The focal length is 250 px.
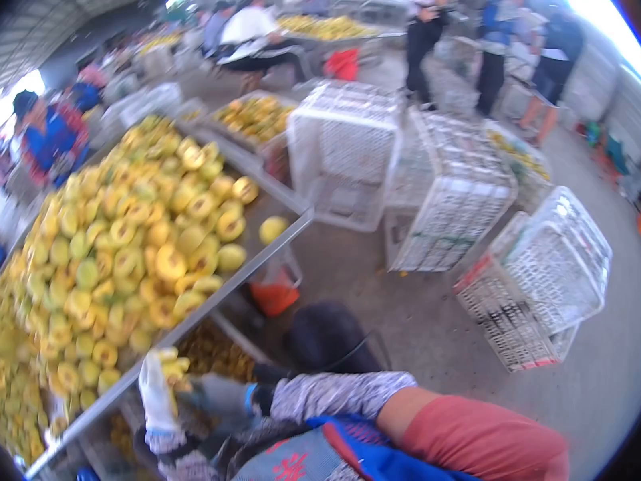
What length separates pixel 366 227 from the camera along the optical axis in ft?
3.301

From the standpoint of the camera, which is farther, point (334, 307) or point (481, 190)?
point (481, 190)

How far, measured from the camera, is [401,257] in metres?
0.804

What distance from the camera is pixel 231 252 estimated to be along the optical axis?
1.731 ft

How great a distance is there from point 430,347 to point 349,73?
1.909 metres

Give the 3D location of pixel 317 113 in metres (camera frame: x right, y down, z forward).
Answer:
(-0.005, -0.368, 0.652)

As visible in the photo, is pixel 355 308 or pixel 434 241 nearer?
pixel 434 241

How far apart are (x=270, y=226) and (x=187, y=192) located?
0.771 ft

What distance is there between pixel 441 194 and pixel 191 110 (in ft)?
4.465

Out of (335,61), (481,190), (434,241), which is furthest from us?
(335,61)

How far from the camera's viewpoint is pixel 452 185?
521 mm

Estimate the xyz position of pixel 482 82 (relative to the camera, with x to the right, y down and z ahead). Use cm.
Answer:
(111.5, -104.5, 113.9)

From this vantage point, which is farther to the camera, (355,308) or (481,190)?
(355,308)

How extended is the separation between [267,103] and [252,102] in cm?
7.5

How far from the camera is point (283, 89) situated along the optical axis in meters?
1.690

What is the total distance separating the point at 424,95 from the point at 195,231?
155.2 centimetres

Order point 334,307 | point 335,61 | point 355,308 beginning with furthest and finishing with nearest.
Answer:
point 335,61 > point 355,308 > point 334,307

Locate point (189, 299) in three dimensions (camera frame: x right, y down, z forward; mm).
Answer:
(-247, 114, 412)

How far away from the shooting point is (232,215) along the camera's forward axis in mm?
548

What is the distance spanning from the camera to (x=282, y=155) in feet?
3.183

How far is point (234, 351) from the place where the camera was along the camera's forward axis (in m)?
0.646

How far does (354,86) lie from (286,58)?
43.34 inches

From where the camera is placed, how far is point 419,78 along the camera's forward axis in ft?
4.228
